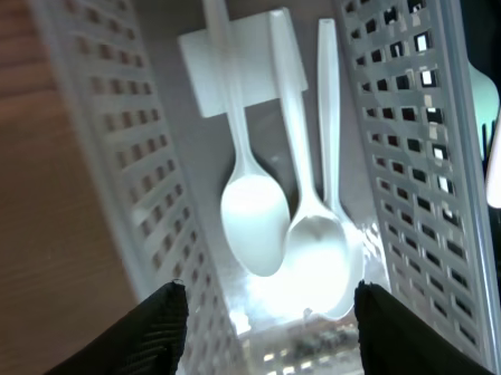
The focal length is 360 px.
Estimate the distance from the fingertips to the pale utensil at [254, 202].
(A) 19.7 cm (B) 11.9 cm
B
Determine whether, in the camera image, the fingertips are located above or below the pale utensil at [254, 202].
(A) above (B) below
B
